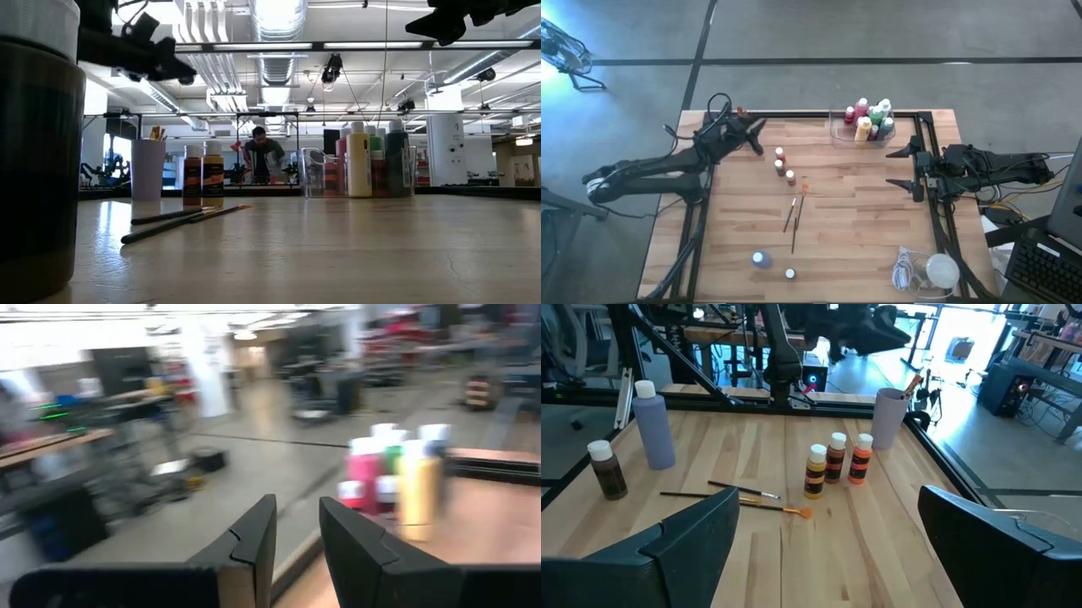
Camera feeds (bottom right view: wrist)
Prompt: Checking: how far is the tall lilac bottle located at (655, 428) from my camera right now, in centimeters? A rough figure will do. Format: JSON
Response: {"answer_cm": 47}

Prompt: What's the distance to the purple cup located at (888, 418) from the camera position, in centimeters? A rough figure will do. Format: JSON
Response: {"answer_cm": 62}

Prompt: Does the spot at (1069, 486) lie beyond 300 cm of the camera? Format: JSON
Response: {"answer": false}

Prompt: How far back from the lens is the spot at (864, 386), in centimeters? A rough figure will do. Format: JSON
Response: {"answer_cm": 322}

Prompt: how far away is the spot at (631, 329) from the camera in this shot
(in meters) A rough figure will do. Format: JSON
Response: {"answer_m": 0.62}

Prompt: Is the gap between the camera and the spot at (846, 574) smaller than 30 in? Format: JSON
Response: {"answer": true}

